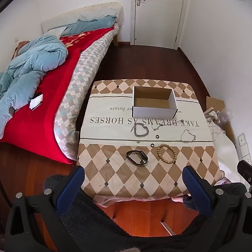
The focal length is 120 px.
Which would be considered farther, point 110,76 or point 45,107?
point 110,76

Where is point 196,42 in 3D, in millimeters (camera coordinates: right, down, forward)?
(981, -1223, 1168)

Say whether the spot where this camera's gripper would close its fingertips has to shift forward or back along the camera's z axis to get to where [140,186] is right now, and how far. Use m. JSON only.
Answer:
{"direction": "forward", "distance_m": 0.226}

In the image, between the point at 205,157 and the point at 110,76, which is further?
the point at 110,76

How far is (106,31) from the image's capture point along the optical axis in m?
1.142

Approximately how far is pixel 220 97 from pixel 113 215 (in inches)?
54.76

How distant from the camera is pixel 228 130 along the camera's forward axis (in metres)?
0.740

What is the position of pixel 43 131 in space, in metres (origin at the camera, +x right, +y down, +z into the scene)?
(-0.384, 0.020, 0.452)

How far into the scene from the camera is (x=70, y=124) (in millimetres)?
507

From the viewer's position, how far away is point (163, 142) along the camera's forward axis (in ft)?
1.428

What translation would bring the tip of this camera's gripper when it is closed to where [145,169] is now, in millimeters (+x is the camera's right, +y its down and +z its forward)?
(58, 107, 258)

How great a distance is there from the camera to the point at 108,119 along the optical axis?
19.55 inches

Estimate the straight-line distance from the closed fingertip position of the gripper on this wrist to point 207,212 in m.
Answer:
0.094

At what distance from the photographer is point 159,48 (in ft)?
6.076

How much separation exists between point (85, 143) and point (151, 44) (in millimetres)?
2271

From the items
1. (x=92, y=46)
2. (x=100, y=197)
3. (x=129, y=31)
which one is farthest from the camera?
(x=129, y=31)

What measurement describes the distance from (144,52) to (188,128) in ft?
5.858

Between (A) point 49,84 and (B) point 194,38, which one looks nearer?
(A) point 49,84

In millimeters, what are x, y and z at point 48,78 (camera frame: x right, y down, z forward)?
(-513, -318, 620)

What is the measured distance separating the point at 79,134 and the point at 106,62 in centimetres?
141.0

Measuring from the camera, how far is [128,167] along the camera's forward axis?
1.281ft

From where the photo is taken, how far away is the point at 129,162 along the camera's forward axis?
1.315ft

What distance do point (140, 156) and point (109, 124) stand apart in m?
0.178

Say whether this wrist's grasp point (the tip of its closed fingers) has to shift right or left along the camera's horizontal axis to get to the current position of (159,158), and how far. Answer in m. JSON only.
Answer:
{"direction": "right", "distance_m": 0.111}

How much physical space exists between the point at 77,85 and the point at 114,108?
28.2 cm

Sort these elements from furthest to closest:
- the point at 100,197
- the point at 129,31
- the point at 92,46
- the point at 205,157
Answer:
the point at 129,31, the point at 92,46, the point at 205,157, the point at 100,197

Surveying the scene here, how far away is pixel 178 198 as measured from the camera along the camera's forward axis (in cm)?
62.9
